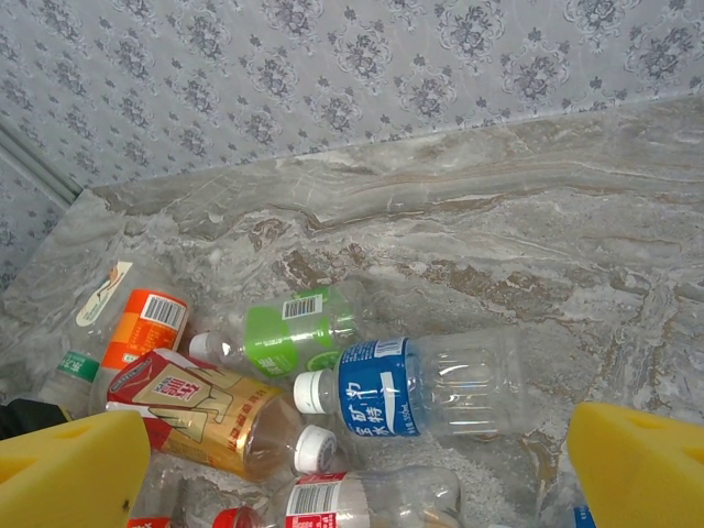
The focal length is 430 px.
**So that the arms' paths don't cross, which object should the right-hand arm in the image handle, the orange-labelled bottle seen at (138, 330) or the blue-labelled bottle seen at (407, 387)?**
the blue-labelled bottle

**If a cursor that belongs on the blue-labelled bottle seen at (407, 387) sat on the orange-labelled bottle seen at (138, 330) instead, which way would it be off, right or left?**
left

